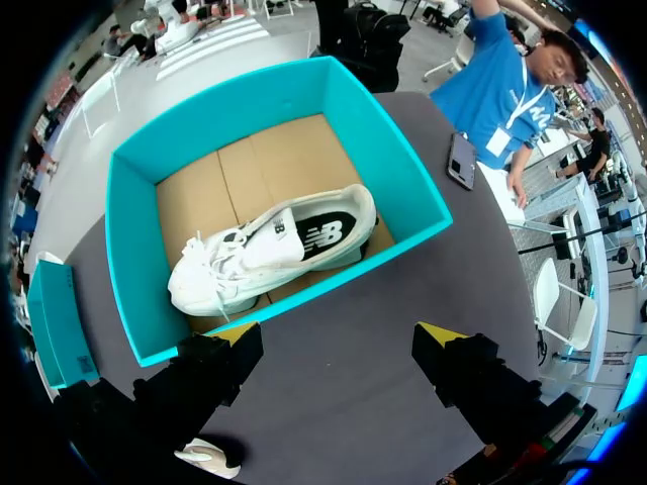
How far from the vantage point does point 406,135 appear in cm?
38.5

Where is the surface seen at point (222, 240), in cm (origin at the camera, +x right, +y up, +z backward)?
(-13.1, 0.8, -21.7)

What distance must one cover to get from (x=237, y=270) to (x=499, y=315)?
49.3 cm

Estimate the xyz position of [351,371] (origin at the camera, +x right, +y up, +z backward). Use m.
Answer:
(0.020, -0.189, -0.289)

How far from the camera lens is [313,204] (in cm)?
24.2

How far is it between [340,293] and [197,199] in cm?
27.9

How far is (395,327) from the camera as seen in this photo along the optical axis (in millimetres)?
311

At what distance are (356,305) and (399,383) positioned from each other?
0.530ft

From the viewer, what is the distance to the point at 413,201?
24.3 cm

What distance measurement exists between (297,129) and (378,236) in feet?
0.79

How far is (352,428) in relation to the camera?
0.878 ft

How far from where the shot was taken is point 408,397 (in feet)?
0.96

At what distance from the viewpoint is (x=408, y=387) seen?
29.5 cm

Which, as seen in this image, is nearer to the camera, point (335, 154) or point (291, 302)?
point (291, 302)

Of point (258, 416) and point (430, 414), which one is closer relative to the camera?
point (258, 416)

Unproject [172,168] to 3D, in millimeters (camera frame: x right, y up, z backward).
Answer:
(-297, 143, -275)

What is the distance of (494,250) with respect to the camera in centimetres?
37.1

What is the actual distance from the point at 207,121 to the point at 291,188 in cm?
18.1

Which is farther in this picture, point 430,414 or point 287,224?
point 430,414

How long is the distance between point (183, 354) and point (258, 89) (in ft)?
1.09

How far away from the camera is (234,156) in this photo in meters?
0.31

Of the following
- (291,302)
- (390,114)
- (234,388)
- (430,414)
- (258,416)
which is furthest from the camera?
(390,114)

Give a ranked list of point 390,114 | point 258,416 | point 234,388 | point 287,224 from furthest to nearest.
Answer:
point 390,114 → point 258,416 → point 287,224 → point 234,388
